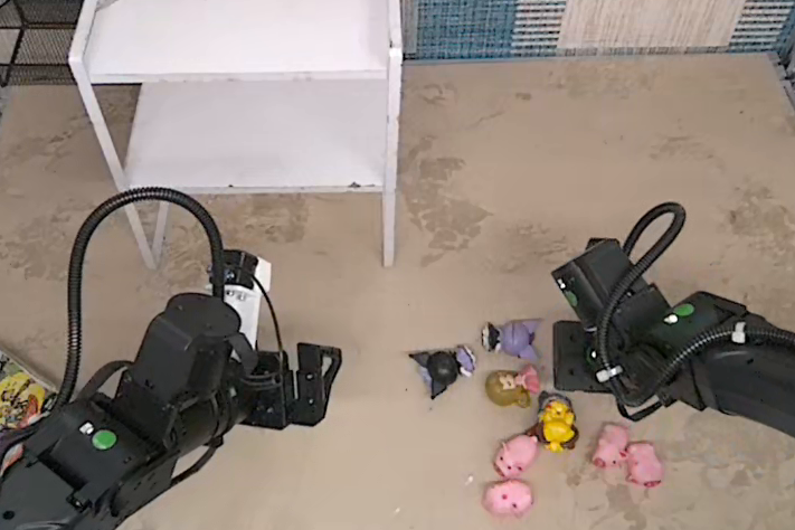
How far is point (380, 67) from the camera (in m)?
0.761
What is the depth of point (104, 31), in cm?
81.2
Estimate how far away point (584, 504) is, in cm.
85.0
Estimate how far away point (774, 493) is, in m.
0.852
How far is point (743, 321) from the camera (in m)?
0.621
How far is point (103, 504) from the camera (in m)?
0.546
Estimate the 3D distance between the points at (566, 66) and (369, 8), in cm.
51.7
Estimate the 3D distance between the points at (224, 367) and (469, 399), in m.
0.371
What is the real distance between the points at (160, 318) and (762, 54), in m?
1.026
